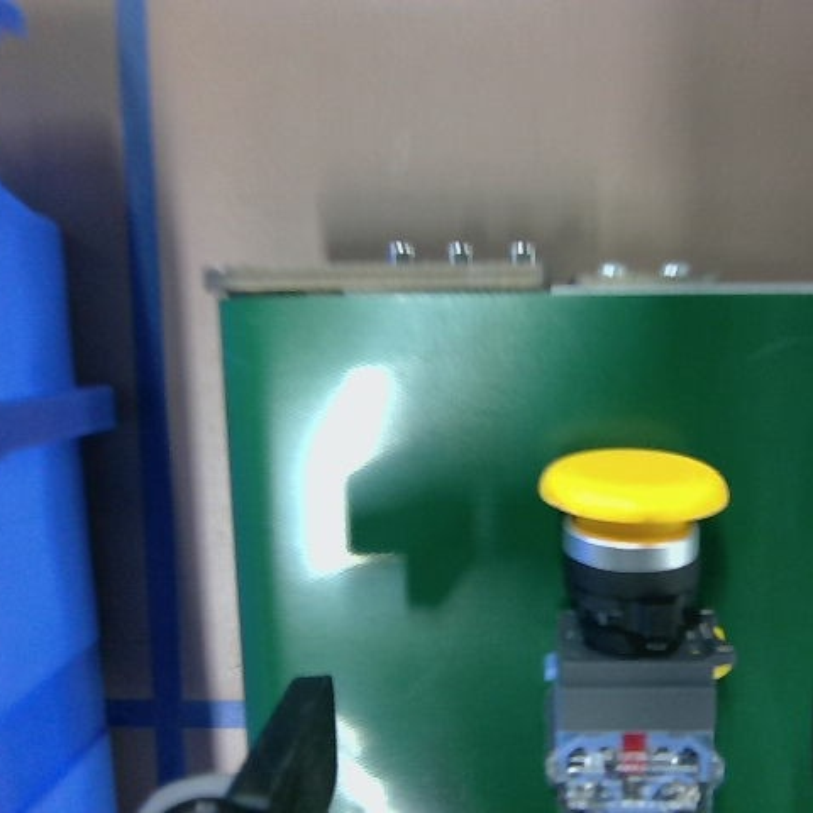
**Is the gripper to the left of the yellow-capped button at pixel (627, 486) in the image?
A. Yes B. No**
A

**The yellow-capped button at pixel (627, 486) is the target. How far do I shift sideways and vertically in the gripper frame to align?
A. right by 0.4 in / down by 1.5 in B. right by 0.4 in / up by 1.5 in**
B

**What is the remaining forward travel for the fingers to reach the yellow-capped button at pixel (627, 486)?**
0.7 in.

